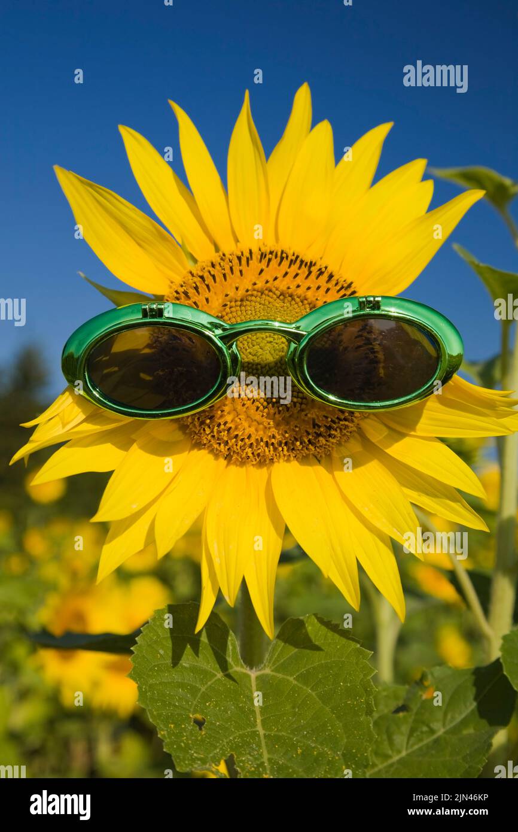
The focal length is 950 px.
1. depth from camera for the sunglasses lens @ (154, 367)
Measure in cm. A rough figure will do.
36
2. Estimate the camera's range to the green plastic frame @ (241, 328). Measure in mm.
335
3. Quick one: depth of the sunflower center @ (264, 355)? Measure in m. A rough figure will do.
0.36
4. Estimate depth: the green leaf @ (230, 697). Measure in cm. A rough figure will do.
34
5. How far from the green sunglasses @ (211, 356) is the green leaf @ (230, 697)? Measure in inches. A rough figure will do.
5
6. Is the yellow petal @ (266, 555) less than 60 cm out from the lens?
yes
